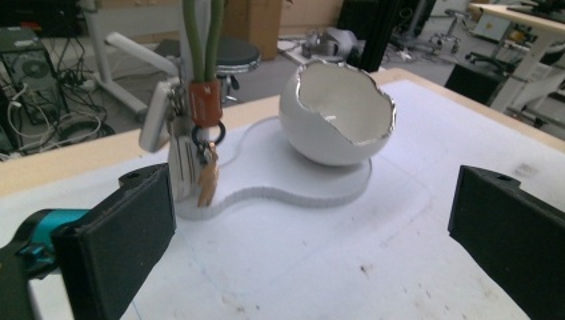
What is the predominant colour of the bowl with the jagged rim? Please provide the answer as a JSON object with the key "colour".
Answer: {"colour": "white"}
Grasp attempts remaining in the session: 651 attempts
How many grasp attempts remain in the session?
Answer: There are 651 grasp attempts remaining in the session.
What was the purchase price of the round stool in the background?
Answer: Cannot be determined from the photograph.
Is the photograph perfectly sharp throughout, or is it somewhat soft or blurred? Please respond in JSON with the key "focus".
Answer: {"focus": "somewhat soft or blurred"}
how wide would u say the bowl located at x=337, y=114 is
In millimetres, please. Format: JSON
Answer: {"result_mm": 124}
